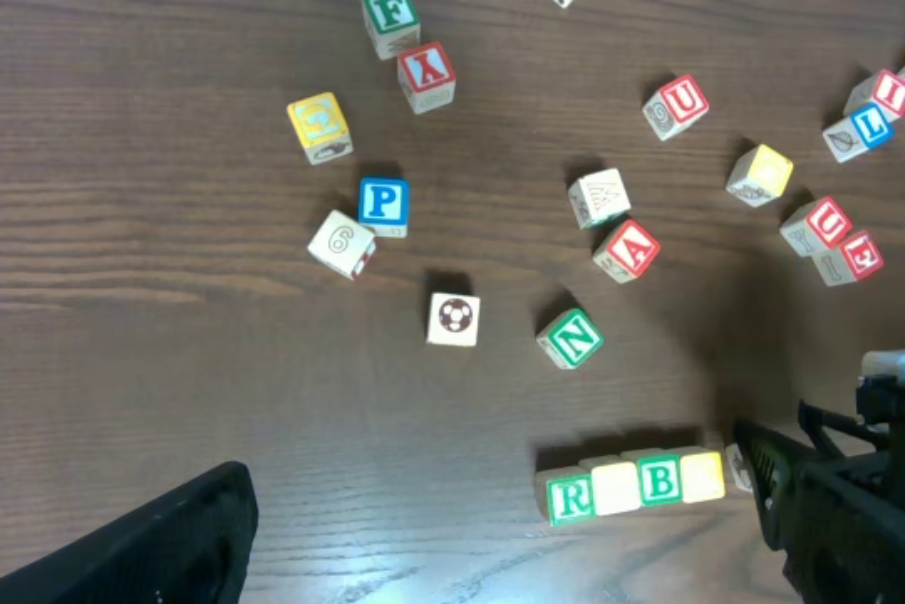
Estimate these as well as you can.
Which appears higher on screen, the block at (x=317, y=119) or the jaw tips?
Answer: In the picture, the block at (x=317, y=119) appears higher than the jaw tips.
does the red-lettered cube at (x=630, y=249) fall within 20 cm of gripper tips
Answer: Nope.
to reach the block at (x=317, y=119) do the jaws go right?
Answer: Nope.
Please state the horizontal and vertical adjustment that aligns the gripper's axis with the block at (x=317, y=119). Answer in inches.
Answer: Aligning the claw with the block at (x=317, y=119) in gripper coordinates takes 4.8 in left and 1.0 in up.
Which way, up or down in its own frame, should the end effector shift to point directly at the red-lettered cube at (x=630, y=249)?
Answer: In the end effector's frame, the vertical direction toward the red-lettered cube at (x=630, y=249) is down.
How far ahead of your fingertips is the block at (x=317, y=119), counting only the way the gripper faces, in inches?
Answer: The block at (x=317, y=119) lies ahead of the gripper tips, along the gripper axis, by 11.2 in.
